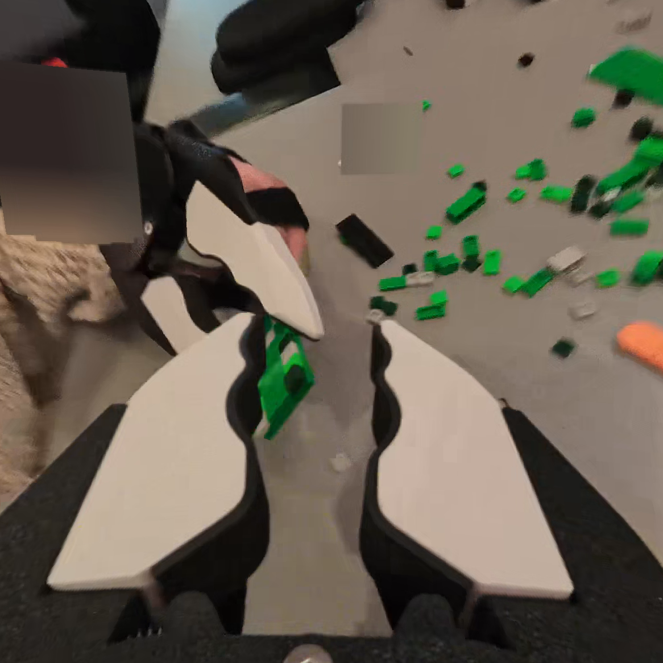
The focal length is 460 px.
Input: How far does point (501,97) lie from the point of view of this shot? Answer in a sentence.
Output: The camera is 0.356 m from point (501,97).
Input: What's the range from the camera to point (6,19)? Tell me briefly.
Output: Roughly 0.544 m from the viewpoint.
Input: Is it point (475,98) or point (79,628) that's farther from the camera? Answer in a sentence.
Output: It's point (475,98).
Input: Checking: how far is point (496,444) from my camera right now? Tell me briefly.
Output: Approximately 0.084 m.
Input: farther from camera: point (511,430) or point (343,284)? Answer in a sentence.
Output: I'd go with point (343,284).
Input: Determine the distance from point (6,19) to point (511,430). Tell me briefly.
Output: Somewhere around 0.723 m.
